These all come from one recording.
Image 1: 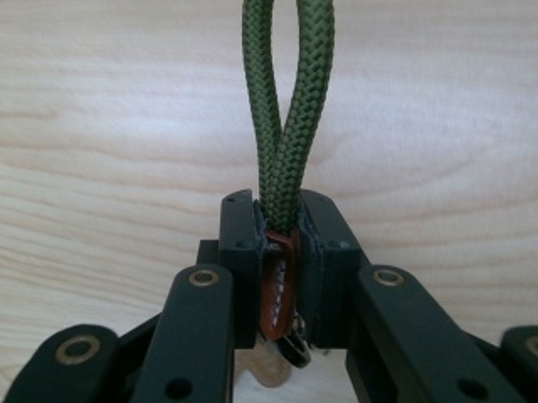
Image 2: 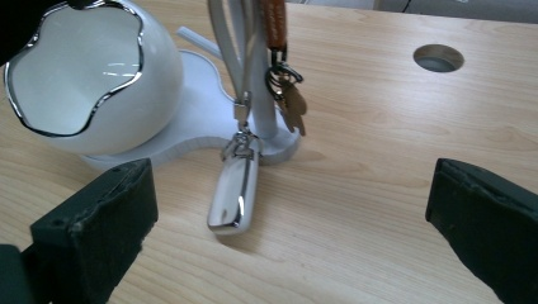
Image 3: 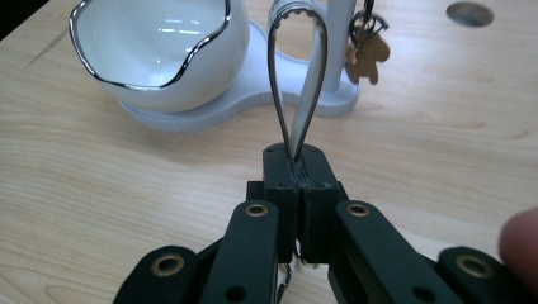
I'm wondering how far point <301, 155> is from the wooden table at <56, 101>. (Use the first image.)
140 millimetres.
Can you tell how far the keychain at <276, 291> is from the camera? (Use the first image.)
93 millimetres.
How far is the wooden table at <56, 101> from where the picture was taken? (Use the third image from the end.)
167 millimetres.
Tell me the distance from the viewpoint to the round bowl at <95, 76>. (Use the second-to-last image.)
266 millimetres.
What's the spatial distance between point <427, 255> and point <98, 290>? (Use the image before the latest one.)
194 millimetres.
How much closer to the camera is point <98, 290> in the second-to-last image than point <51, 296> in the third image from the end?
107 millimetres.
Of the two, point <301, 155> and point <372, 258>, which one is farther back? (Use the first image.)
Point <372, 258>.
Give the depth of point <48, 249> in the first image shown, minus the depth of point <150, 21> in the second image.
-40 millimetres.
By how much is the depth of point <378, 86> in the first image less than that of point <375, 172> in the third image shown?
72 millimetres.
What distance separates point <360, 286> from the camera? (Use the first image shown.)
73 millimetres.
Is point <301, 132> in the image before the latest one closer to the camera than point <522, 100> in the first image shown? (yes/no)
No.
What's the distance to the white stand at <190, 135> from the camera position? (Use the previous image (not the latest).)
254 millimetres.
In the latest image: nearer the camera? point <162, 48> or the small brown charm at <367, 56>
The small brown charm at <367, 56>.
